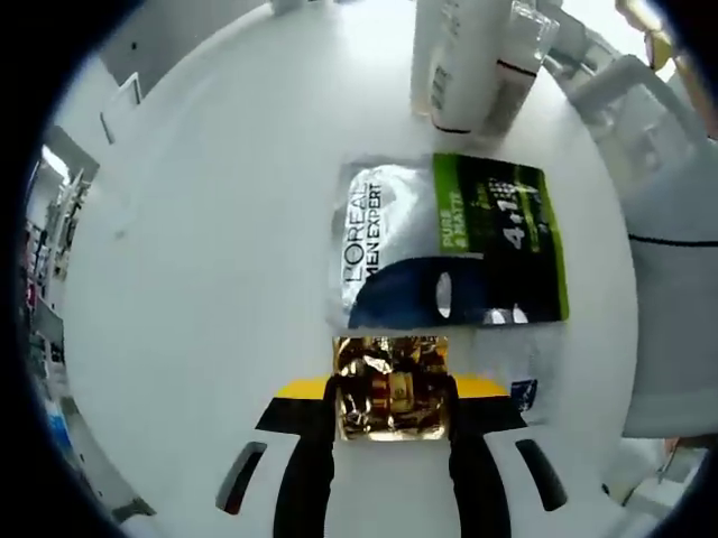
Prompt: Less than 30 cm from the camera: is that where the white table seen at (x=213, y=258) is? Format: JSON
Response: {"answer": true}

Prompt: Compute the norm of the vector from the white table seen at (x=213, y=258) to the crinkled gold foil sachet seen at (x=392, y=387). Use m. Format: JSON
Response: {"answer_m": 0.151}

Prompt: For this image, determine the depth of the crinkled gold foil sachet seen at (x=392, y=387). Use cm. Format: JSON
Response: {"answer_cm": 11.8}

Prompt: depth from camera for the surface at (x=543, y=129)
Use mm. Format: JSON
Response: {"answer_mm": 162}

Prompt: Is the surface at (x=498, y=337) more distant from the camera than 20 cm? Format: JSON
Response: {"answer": false}

